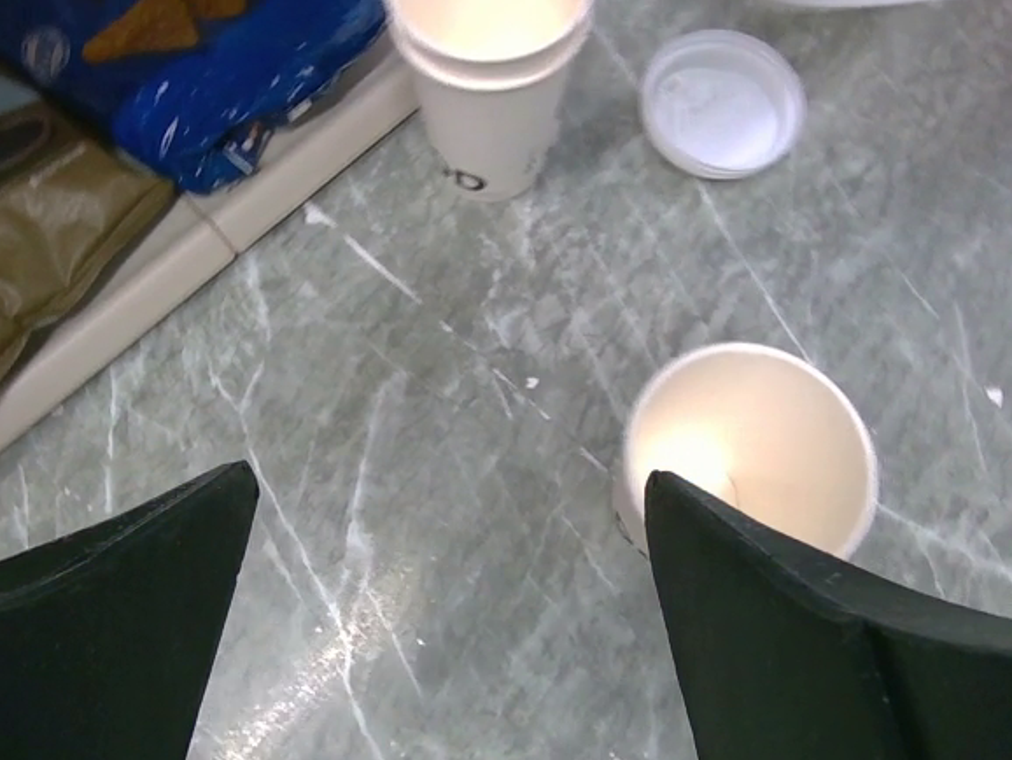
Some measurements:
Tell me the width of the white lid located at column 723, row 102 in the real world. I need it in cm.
Roughly 9.4 centimeters

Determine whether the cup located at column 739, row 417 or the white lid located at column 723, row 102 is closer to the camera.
The cup

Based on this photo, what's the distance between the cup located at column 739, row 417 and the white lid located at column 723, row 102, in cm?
Roughly 21.2 centimeters

